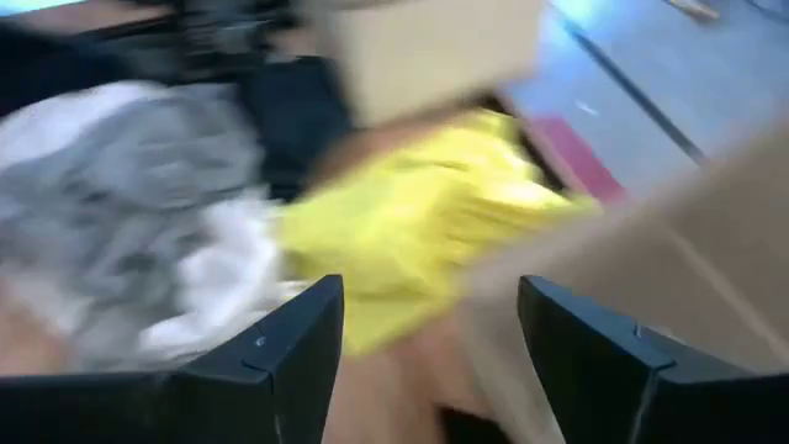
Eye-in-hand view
fingertip move to the dark garment located at 289,93 (m) ... left 0.148, then up 0.033, then forward 0.411
remaining stroke from the gripper tips to the grey garment located at 105,201 (m) ... 0.292
the grey garment located at 105,201 left or right of hand ... left
